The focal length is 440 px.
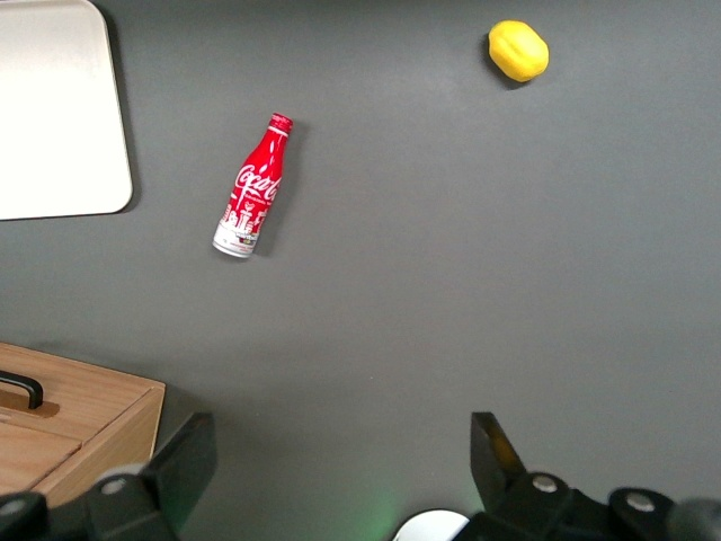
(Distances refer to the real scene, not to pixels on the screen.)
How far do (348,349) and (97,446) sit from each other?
0.327 meters

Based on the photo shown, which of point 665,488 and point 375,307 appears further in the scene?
point 665,488

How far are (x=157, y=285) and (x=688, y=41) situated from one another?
78.9 cm

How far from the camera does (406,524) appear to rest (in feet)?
2.232

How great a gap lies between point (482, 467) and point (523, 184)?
538mm

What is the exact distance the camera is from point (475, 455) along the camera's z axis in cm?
13.1

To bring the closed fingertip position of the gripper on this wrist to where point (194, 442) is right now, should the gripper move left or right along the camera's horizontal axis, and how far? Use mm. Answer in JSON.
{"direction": "left", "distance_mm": 40}

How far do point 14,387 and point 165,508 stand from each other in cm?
57.9

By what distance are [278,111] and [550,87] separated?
0.361 meters

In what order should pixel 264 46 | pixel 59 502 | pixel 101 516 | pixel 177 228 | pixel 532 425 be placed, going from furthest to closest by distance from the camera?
pixel 532 425, pixel 177 228, pixel 264 46, pixel 59 502, pixel 101 516

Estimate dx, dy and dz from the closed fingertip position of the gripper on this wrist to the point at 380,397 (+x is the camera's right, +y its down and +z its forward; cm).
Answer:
(3.2, 13.6, 49.5)

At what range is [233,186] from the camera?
0.589 m

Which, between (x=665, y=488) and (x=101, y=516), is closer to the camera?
(x=101, y=516)

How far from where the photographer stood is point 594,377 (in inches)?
25.61

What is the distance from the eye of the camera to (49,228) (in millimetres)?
596

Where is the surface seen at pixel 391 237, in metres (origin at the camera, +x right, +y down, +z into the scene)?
(0.036, -0.047, 0.606)

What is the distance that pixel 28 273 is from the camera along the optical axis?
60.7cm

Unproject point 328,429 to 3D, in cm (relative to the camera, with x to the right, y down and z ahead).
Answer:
(-5.7, 24.1, 65.8)

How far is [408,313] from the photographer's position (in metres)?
0.627

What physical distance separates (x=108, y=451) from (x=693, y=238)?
82.3 cm

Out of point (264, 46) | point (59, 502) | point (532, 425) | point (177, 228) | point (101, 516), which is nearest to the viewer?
point (101, 516)

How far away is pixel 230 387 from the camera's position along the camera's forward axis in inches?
25.31

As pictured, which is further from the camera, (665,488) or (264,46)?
(665,488)

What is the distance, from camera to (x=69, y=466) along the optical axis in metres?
0.448

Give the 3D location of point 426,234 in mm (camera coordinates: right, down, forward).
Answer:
(85, -50, 606)

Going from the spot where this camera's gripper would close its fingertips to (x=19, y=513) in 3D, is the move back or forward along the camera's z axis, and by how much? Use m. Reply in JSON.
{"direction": "back", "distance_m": 0.064}

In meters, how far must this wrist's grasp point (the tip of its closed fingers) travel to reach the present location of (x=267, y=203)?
0.444
